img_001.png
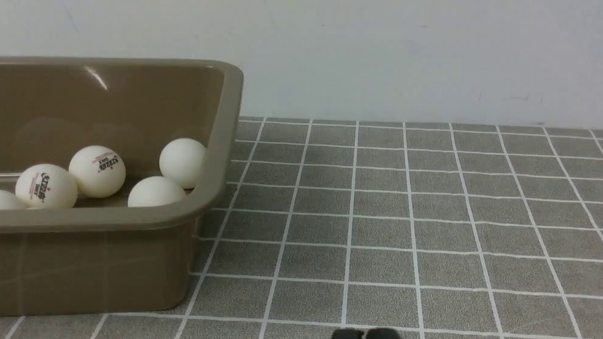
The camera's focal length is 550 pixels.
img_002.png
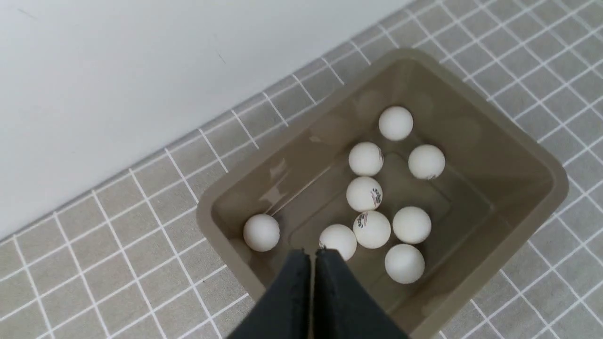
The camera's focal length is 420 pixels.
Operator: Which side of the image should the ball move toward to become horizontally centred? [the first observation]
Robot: Right
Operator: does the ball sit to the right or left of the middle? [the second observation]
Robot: Right
